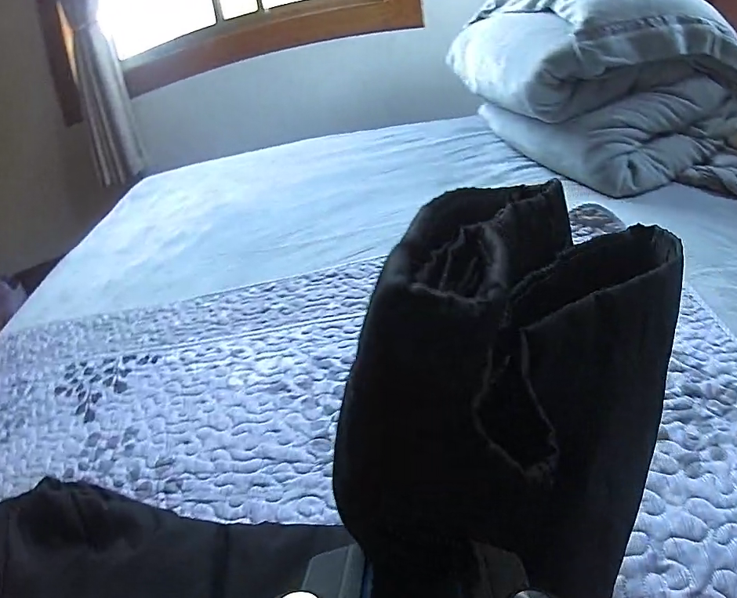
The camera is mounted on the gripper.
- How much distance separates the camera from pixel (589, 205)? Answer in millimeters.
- about 683 millimeters
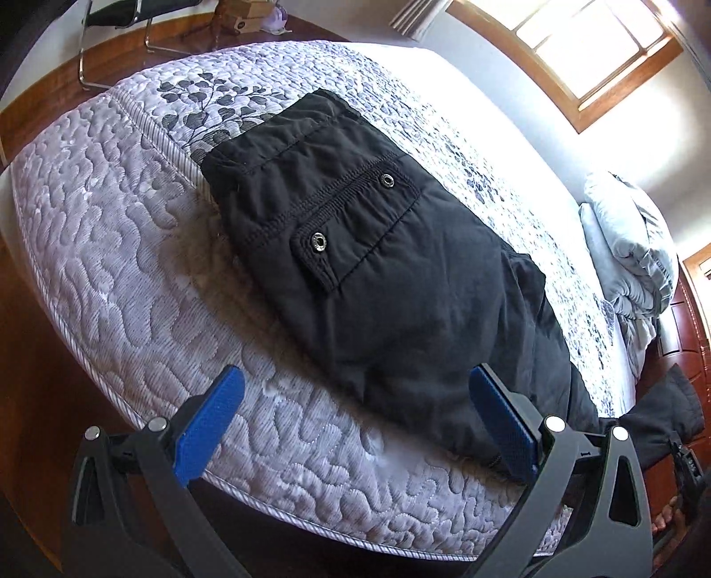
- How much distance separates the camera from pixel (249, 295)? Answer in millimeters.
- about 181 millimeters
